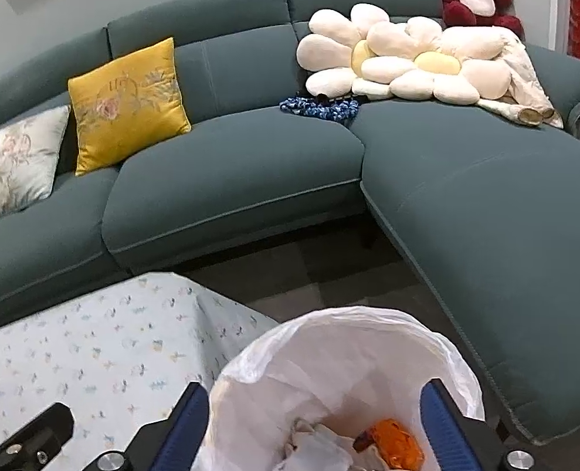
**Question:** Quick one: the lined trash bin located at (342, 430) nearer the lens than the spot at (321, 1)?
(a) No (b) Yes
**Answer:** b

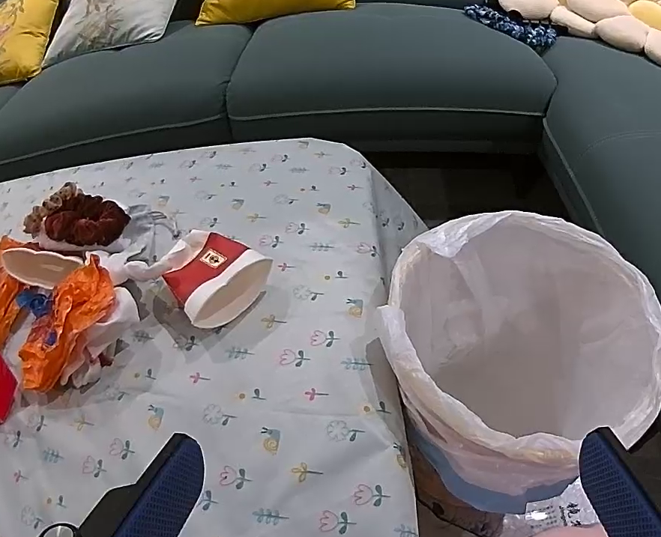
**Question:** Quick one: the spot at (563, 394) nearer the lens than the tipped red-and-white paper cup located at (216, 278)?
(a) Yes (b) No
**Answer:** b

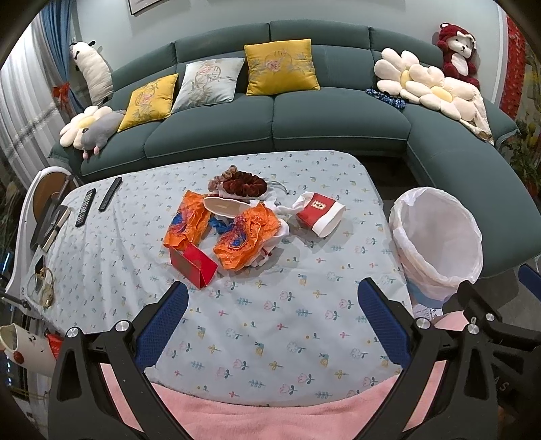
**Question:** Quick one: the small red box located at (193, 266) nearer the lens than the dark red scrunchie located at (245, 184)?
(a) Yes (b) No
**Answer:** a

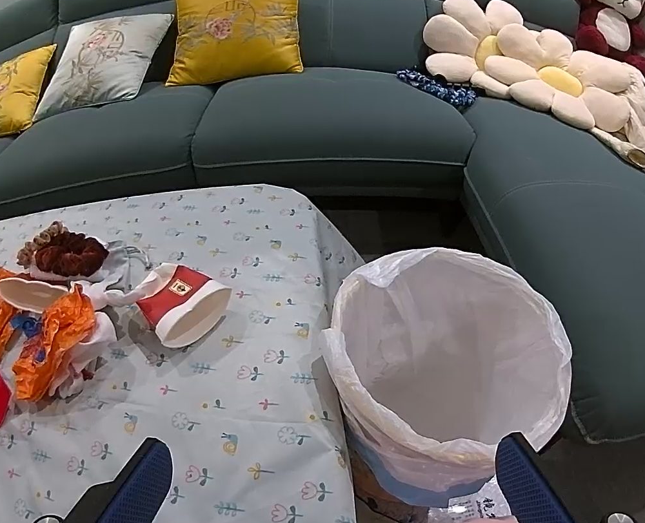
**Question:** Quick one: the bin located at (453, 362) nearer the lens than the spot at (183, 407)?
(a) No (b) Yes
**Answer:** a

